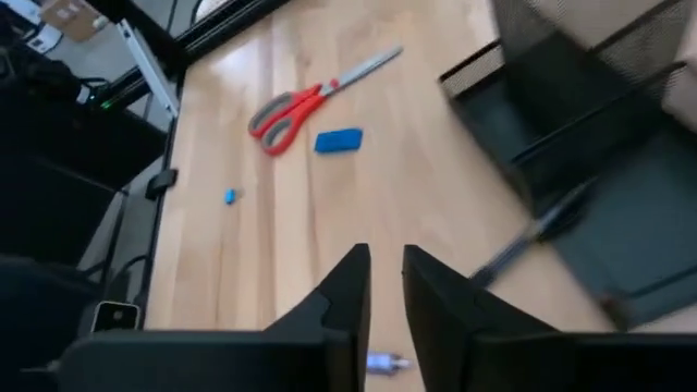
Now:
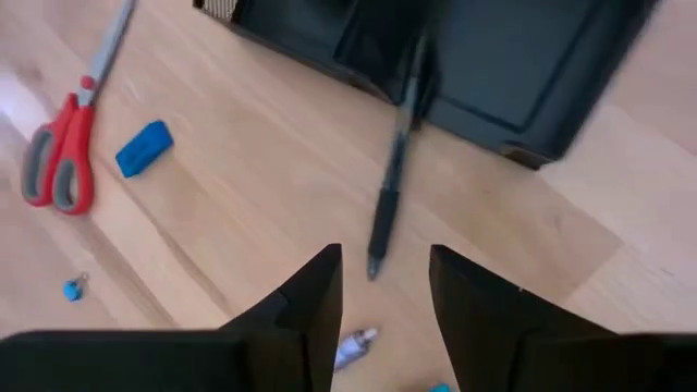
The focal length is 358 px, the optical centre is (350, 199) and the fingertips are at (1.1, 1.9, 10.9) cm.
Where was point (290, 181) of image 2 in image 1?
[418, 218]
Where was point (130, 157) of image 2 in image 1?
[326, 140]
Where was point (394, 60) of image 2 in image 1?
[548, 190]
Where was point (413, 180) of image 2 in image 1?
[511, 276]
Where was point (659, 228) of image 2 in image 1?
out of view
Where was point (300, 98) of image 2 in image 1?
[464, 170]
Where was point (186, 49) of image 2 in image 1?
[409, 98]
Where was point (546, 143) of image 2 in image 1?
[646, 311]
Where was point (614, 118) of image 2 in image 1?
out of view
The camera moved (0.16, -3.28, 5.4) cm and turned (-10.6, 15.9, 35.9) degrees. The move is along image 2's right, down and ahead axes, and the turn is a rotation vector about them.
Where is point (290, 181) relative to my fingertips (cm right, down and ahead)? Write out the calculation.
Same point in image 1: (418, 218)
Lens distortion: small
With the camera's turn undone = (418, 218) rotated by (10.6, -15.9, -35.9) degrees = (302, 142)
Shift in y = 142 - 181 = -39 px
Pixels from centre = 142 - 199 = -57 px
Depth = (focal length × move down - pixels from centre × move ahead) / shift = (358 × (-3.28) - (-57) × 5.4) / (-39) = (-1174.24 - (-307.8)) / (-39) = -866.44 / (-39) = 22.2 cm
Right of the camera = (x - centre x) × depth / focal length = (290 - 350) × 22.2 / 358 = -3.7 cm
Down from the camera = (y - centre y) × depth / focal length = (181 - 199) × 22.2 / 358 = -1.1 cm
Offset = (right, down, depth) - fingertips = (-3.7, -1.1, 22.2) - (1.1, 1.9, 10.9) = (-4.8, -3.0, 11.3) cm
Between the fingers? no
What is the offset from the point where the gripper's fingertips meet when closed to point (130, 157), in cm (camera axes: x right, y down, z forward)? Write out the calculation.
Same point in image 1: (326, 140)
Lens distortion: small, but the parallax is too slight for a reliable depth
Depth by eye ≈ 26.0 cm
Right of the camera = (x - centre x) × depth / focal length = (130 - 350) × 26.0 / 358 = -16.0 cm
Down from the camera = (y - centre y) × depth / focal length = (157 - 199) × 26.0 / 358 = -3.1 cm
Offset = (right, down, depth) - fingertips = (-16.0, -3.1, 26.0) - (1.1, 1.9, 10.9) = (-17.1, -5.0, 15.1) cm
Between the fingers? no
